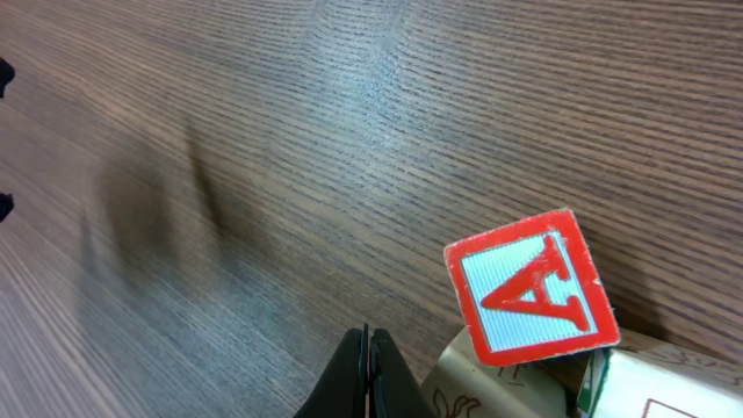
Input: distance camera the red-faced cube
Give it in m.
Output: 0.081
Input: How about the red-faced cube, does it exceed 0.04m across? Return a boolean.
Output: False
